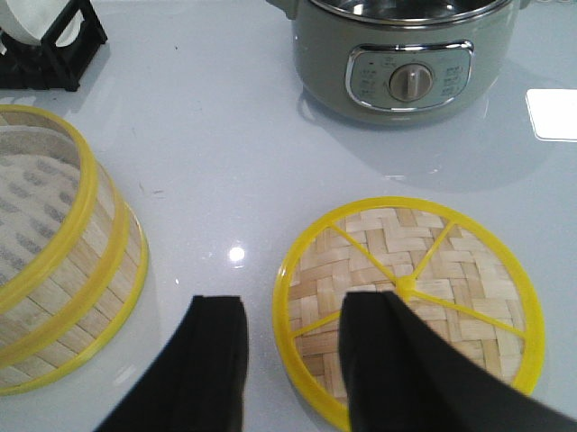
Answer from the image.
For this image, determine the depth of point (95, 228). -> about 34.1 cm
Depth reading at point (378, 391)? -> about 8.0 cm
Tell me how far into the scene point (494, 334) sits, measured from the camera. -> about 34.5 cm
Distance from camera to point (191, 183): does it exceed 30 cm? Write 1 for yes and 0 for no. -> 1
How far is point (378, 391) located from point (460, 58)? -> about 40.9 cm
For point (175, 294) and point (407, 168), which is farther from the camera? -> point (407, 168)
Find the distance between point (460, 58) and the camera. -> about 42.1 cm
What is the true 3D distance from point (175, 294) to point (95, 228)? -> about 10.8 cm
